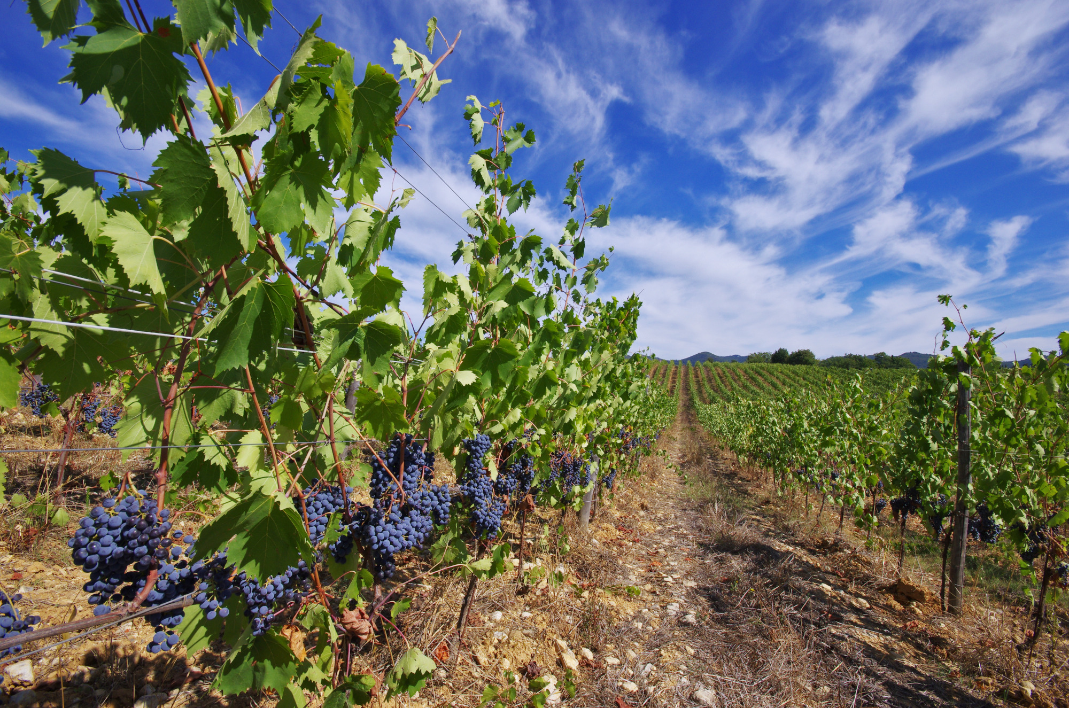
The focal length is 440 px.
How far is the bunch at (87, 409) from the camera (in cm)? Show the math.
Endpoints: (90, 393), (81, 430)
True size ≈ 21.7 cm
Apparent size = √((90 − 81)² + (430 − 393)²) = 38 px
Distance = focal length × true size ÷ apparent size = 440 × 21.7 ÷ 38 = 251.3 cm
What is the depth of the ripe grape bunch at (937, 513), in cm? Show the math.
Endpoints: (942, 493), (936, 537)
True size ≈ 26.6 cm
Apparent size = √((942 − 936)² + (537 − 493)²) = 44 px
Distance = focal length × true size ÷ apparent size = 440 × 26.6 ÷ 44 = 266.0 cm
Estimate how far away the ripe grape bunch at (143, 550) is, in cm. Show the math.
Endpoints: (68, 540), (183, 617)
True size ≈ 20.6 cm
Apparent size = √((183 − 68)² + (617 − 540)²) = 138 px
Distance = focal length × true size ÷ apparent size = 440 × 20.6 ÷ 138 = 65.7 cm
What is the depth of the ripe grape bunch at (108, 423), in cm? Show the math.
Endpoints: (118, 406), (110, 436)
True size ≈ 17.4 cm
Apparent size = √((118 − 110)² + (436 − 406)²) = 31 px
Distance = focal length × true size ÷ apparent size = 440 × 17.4 ÷ 31 = 247.0 cm
